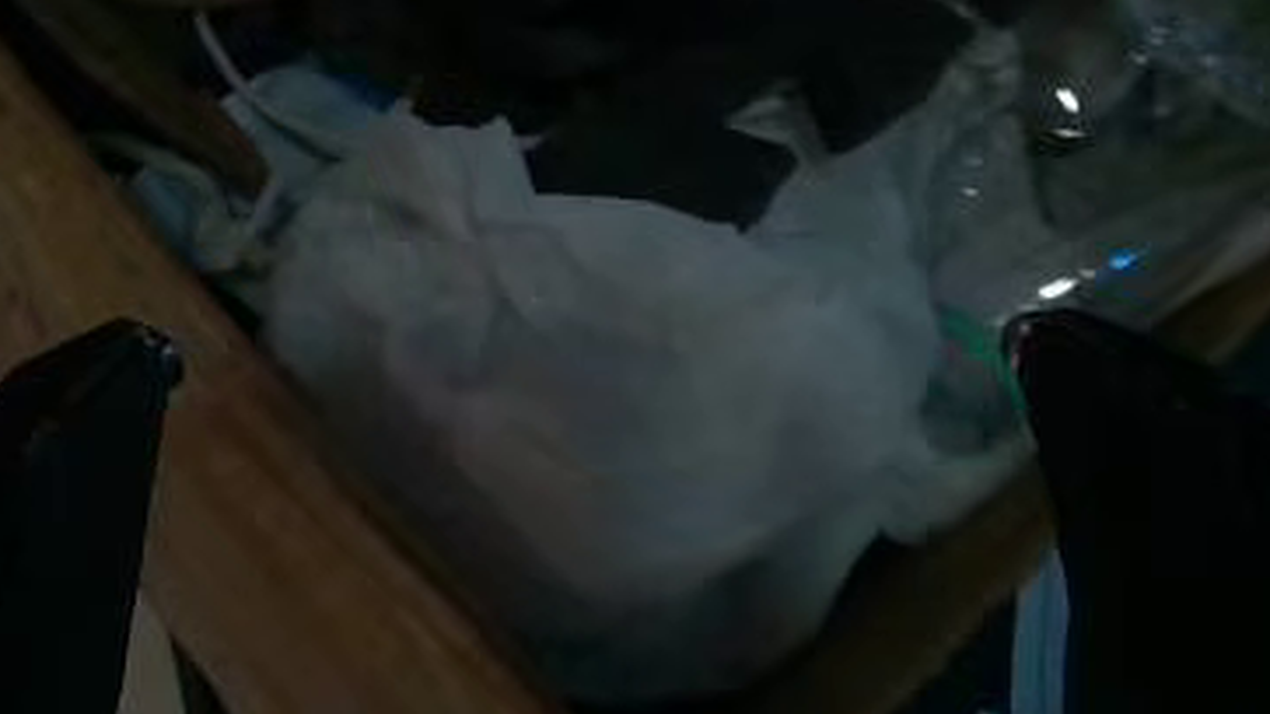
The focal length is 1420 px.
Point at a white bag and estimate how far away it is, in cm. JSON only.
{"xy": [645, 428], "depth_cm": 21.3}
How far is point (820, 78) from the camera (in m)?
0.273
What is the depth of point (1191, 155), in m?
0.296
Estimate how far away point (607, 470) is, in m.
0.215
